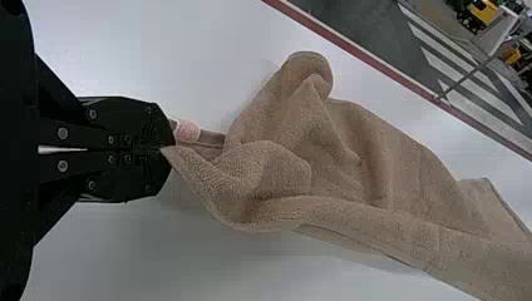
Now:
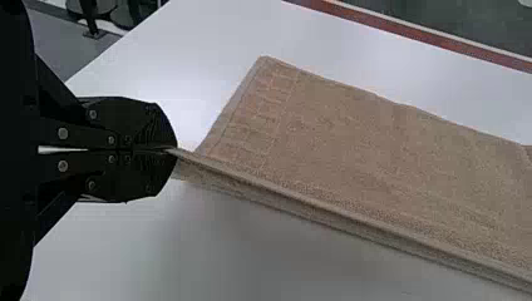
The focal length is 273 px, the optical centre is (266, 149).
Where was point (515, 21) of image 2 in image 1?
[404, 44]
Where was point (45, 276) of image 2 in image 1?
out of view
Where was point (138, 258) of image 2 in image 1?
out of view
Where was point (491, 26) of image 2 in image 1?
[388, 44]
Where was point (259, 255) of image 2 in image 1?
[106, 277]
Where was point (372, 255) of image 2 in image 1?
[252, 267]
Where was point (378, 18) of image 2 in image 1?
[301, 13]
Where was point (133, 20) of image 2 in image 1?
out of view
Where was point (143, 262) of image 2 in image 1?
out of view
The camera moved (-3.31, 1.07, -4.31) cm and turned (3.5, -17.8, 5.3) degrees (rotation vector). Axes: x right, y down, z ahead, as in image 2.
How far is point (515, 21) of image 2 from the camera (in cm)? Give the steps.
In image 1: (404, 44)
Lens distortion: small
Corrected for the turn = (404, 44) rotated by (-3.5, 17.8, -5.3) degrees = (516, 21)
Parallax in x = 516 - 515 = 1 px, too small to triangulate
Depth ≈ 330.9 cm
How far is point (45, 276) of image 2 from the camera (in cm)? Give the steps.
In image 1: out of view, so can't triangulate
Depth ≈ 20.1 cm
